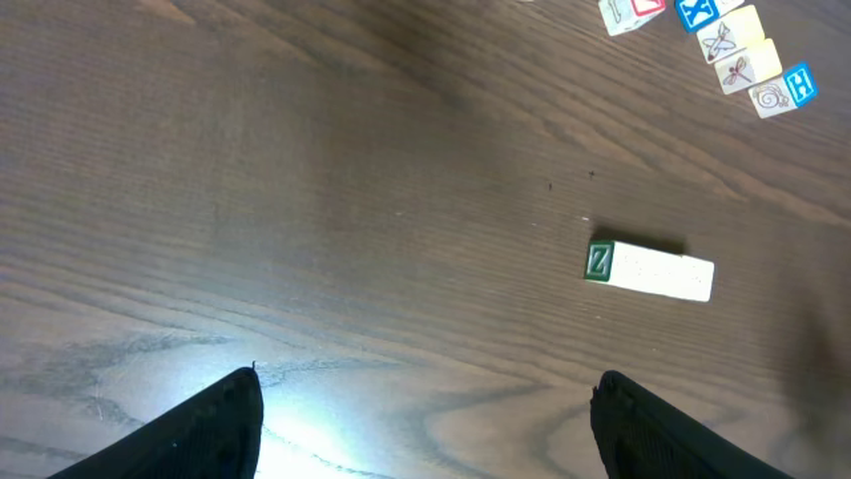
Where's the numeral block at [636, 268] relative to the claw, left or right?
right
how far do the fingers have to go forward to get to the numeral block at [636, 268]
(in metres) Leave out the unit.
0.194
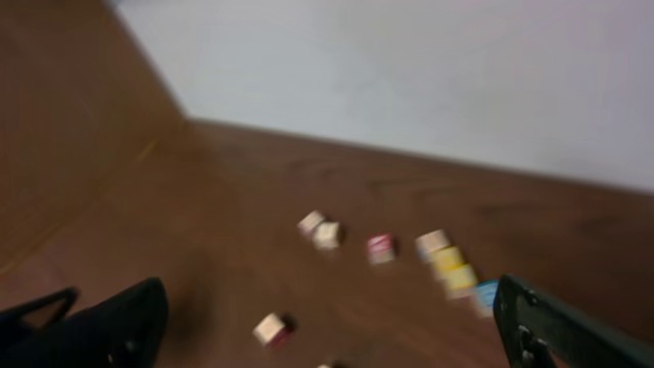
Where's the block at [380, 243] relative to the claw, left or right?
right
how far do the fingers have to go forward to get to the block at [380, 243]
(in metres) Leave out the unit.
0.347
